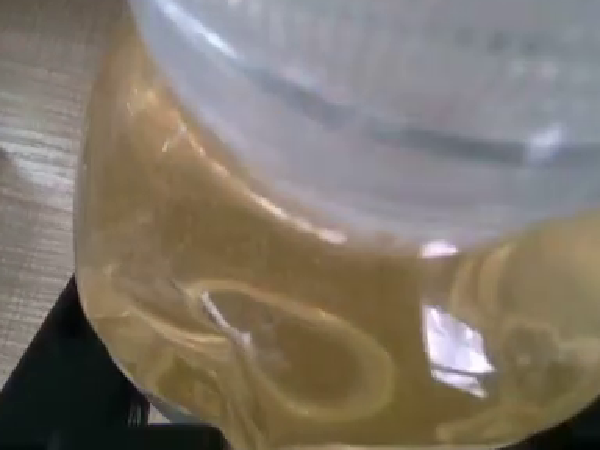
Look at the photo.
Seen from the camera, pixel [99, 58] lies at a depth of 19.9cm.
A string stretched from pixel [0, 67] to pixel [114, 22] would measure 5.0cm.
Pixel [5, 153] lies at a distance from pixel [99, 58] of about 5.4cm.
